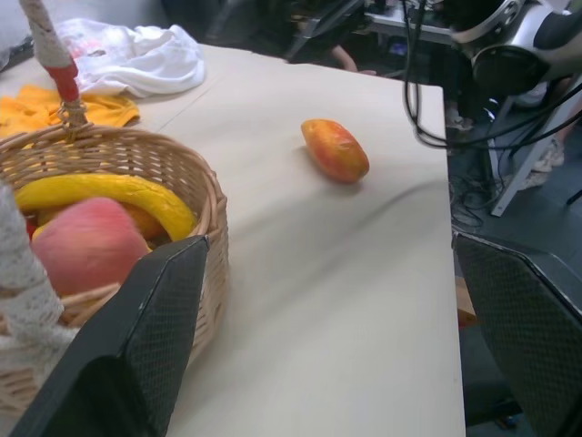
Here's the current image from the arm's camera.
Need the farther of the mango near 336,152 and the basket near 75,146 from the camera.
The mango.
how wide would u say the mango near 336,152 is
5.5 centimetres.
